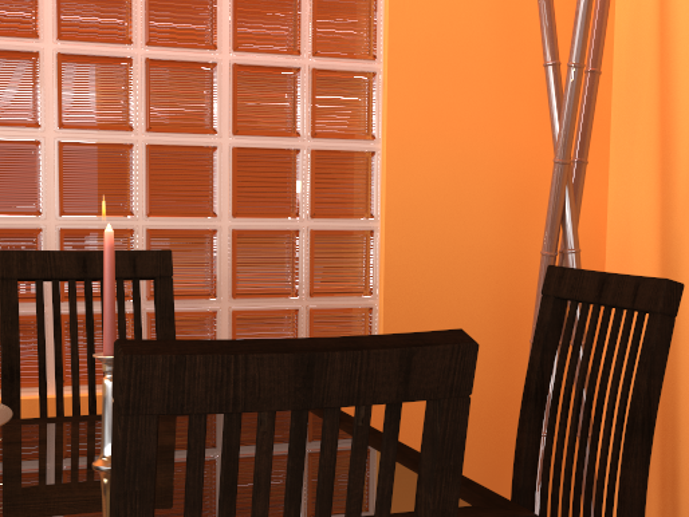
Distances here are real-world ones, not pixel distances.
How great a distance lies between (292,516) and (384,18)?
1.91 m

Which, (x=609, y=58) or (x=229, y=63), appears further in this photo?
(x=609, y=58)

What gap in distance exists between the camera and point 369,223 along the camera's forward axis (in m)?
2.70

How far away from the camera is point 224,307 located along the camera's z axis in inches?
102

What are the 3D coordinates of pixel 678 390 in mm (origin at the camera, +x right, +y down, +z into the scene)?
(746, 294, 2606)

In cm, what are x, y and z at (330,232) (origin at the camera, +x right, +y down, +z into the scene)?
(-3, -6, 266)

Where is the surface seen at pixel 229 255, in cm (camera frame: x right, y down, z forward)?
(-25, -1, 259)

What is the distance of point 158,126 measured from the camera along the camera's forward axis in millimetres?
2524

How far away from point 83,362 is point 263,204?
51 cm

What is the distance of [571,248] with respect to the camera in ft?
8.27

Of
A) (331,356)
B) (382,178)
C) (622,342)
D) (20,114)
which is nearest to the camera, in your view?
(331,356)

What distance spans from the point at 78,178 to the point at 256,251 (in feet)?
1.33

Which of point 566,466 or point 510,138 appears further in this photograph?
point 510,138

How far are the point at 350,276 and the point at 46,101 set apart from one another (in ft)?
2.45

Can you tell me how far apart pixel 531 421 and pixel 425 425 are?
0.85 meters

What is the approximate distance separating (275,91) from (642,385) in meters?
1.30

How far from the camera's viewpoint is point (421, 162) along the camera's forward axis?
107 inches

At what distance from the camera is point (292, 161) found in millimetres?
2630

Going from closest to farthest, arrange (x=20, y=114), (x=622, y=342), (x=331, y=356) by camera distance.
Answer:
(x=331, y=356), (x=622, y=342), (x=20, y=114)

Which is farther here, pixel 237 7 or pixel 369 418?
pixel 237 7

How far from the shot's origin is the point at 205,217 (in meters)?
2.56

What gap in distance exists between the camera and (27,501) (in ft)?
4.15

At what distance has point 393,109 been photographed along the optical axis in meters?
2.68
